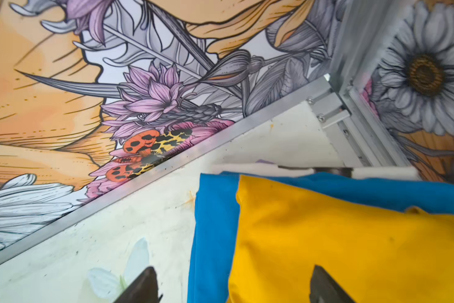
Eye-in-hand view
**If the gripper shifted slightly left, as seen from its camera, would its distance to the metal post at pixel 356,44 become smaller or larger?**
larger

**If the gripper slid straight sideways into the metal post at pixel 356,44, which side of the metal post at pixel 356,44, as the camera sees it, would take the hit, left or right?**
left

